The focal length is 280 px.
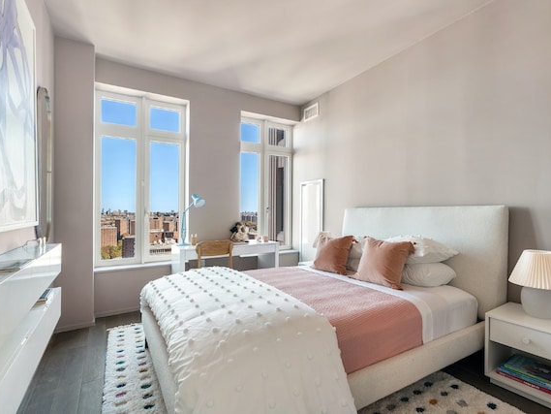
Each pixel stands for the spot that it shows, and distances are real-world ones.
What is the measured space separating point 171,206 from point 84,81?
172 centimetres

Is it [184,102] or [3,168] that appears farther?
[184,102]

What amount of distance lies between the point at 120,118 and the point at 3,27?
2.52 m

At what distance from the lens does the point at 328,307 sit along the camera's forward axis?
70.2 inches

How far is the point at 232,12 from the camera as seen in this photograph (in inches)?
99.5

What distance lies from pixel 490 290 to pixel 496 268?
18 centimetres

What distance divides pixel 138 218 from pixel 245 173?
171 centimetres

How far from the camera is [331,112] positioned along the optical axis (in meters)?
4.09

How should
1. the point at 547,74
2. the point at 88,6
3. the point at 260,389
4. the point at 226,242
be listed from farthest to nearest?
the point at 226,242 > the point at 88,6 > the point at 547,74 > the point at 260,389

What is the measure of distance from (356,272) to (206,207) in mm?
2357

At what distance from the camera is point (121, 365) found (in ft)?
7.44

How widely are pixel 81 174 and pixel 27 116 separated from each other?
1.48 metres

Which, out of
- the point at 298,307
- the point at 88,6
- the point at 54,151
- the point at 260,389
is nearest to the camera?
the point at 260,389

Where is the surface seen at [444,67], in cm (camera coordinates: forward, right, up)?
(269, 163, 134)

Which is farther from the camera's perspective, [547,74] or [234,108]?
[234,108]

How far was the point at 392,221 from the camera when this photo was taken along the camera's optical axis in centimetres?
299

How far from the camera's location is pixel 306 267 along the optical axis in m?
3.05

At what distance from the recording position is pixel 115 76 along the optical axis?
3470 millimetres

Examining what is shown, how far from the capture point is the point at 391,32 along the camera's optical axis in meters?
2.76

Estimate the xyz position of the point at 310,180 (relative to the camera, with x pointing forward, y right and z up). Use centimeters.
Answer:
(451, 56, 41)

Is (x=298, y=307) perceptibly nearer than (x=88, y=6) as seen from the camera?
Yes

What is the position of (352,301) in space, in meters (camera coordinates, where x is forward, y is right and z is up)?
(1.91, 0.53, -0.64)

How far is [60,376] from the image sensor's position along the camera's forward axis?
2128mm
